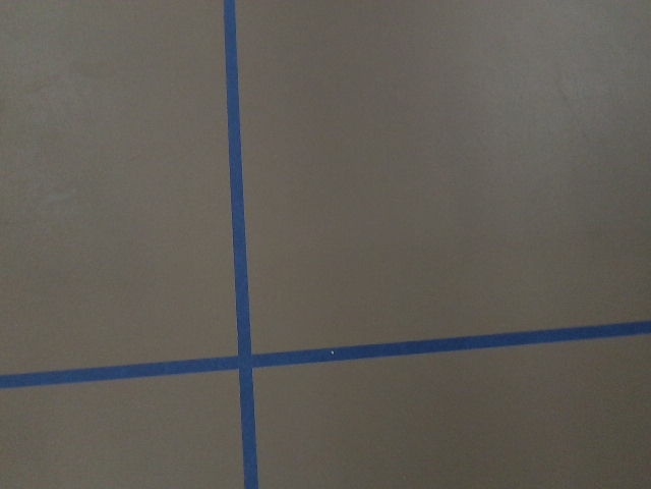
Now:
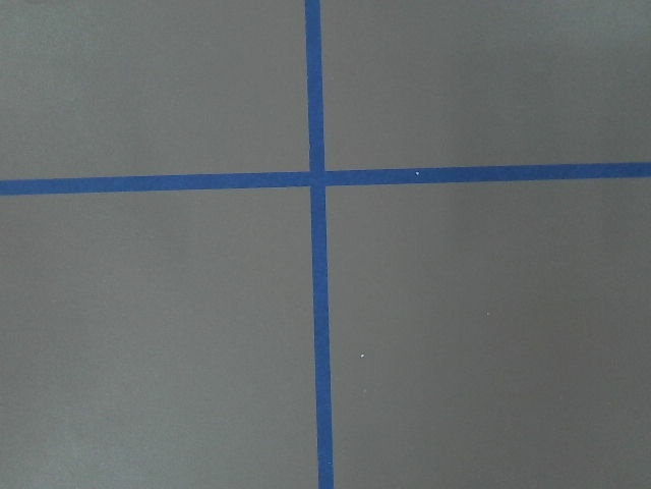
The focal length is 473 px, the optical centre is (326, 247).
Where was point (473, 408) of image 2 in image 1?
out of view
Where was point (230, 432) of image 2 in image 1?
out of view
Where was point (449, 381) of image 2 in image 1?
out of view
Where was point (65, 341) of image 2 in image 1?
out of view
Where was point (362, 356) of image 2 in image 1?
out of view
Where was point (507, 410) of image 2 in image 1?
out of view
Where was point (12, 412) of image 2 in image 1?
out of view
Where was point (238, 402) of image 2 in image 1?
out of view
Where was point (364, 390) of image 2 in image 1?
out of view
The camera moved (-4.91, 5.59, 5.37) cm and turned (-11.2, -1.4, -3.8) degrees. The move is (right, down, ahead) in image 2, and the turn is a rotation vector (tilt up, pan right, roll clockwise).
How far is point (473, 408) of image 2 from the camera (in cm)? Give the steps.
In image 1: out of view, so can't triangulate
Estimated depth ~ 31.4 cm
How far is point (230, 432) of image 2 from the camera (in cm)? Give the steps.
In image 1: out of view, so can't triangulate
Estimated depth ~ 31.7 cm
